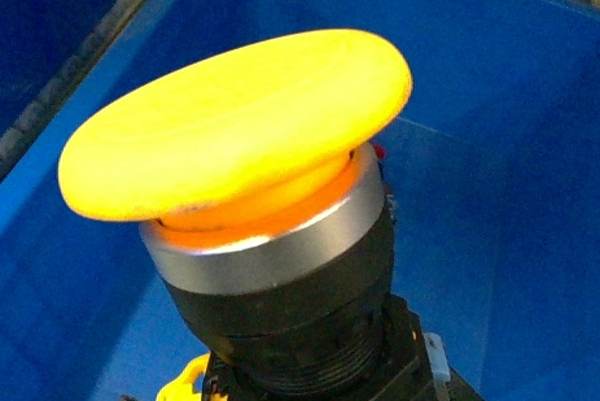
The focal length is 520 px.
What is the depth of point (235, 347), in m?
0.07
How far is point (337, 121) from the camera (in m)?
0.06
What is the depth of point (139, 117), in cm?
6.7
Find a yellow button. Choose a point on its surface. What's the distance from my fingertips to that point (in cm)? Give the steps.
Where the fingertips would meet: at (336, 384), depth ~ 10.0 cm
Yellow button: at (245, 133), depth ~ 5.7 cm
Ahead = object depth - fingertip depth = 5.7 - 10.0 = -4.3 cm
Right of the fingertips ~ -1.3 cm
Down from the fingertips ~ -3.7 cm
Total distance = sqrt(ahead**2 + right**2 + down**2) = sqrt((-4.3)**2 + (-1.3)**2 + (-3.7)**2) = 5.8 cm
